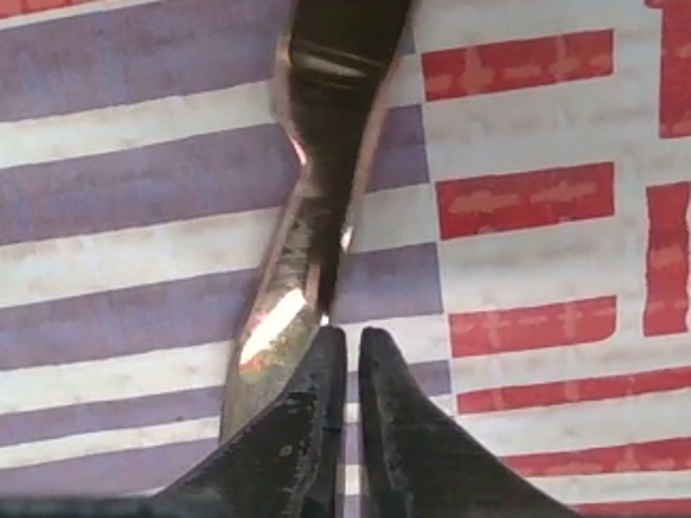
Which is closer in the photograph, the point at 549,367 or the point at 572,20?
the point at 572,20

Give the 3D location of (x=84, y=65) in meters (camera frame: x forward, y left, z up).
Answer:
(0.143, 0.045, 0.033)

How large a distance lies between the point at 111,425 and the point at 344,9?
0.100 m

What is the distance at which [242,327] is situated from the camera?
0.166 m

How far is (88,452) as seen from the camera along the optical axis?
0.597 ft

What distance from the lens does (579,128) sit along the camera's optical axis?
145 mm

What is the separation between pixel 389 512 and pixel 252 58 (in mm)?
90

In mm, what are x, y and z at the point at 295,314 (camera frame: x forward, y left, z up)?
(161, 10, -11)

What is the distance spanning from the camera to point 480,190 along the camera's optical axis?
0.151 metres

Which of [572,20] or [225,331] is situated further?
[225,331]

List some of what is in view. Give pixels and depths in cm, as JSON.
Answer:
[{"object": "gold knife", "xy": [333, 56], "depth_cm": 13.9}]

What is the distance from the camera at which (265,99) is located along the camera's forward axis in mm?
145

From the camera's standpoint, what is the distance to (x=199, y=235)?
0.157m

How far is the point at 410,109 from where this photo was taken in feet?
0.473

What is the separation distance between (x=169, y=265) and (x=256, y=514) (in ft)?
0.313

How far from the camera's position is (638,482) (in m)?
0.179

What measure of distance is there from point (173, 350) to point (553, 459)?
83 millimetres
